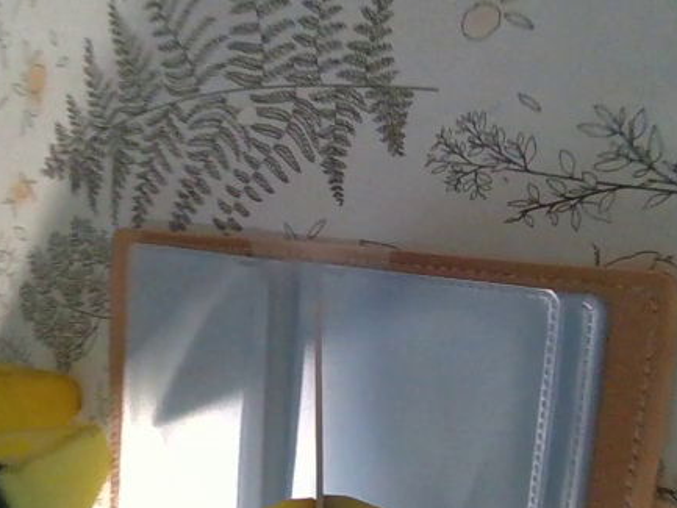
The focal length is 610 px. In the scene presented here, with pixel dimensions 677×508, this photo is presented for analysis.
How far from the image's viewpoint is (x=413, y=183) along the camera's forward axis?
14.2 cm

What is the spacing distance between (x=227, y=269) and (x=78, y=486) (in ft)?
0.245

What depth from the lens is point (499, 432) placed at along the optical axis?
0.393ft

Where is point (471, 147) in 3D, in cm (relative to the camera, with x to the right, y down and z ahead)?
(2.8, -2.3, 13.4)

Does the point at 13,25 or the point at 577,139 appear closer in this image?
the point at 577,139

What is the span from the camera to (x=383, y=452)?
0.135m

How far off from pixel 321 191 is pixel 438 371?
5.6 cm

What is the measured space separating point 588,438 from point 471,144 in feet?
0.210

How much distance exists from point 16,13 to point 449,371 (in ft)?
0.747

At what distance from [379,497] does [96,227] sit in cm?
13.8

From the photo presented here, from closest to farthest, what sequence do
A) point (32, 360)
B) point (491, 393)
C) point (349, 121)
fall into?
point (491, 393), point (349, 121), point (32, 360)

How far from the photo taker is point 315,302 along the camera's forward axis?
0.488 feet

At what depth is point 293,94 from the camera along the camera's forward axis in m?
0.163

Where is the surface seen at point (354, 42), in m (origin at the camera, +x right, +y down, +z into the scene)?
(0.004, -0.051, 0.152)

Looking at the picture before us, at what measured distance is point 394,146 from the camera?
0.145 m

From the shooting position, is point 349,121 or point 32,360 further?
point 32,360

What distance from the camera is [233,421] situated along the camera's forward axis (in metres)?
0.162

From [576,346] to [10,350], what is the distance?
226 millimetres

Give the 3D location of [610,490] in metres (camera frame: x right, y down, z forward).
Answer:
(0.051, 0.045, 0.114)

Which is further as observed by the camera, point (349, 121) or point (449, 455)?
point (349, 121)

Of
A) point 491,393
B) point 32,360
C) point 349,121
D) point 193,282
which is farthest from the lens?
point 32,360

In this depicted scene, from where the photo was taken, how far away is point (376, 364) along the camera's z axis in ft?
0.451

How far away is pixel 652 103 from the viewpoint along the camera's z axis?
0.115 m
